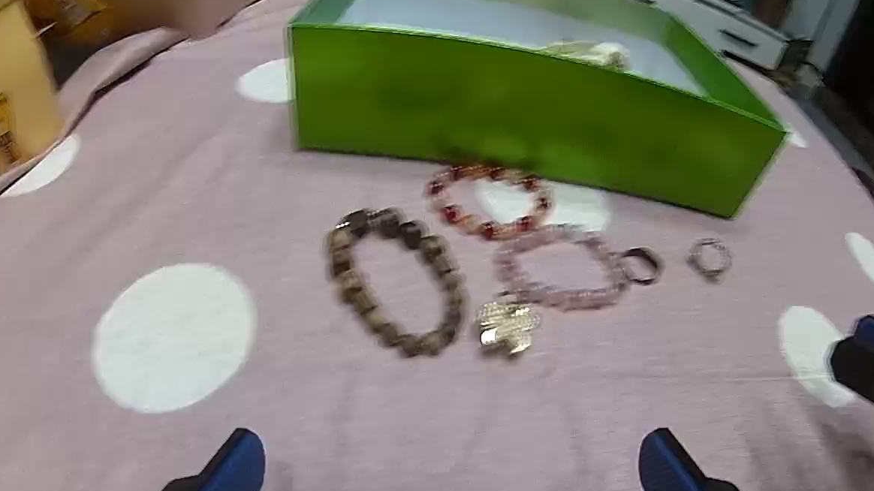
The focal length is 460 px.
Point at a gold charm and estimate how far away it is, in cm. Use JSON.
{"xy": [506, 323], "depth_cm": 17.7}
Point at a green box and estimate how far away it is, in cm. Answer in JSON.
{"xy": [389, 79], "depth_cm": 19.9}
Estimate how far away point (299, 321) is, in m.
0.17
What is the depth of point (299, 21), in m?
0.18
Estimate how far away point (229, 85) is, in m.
0.27
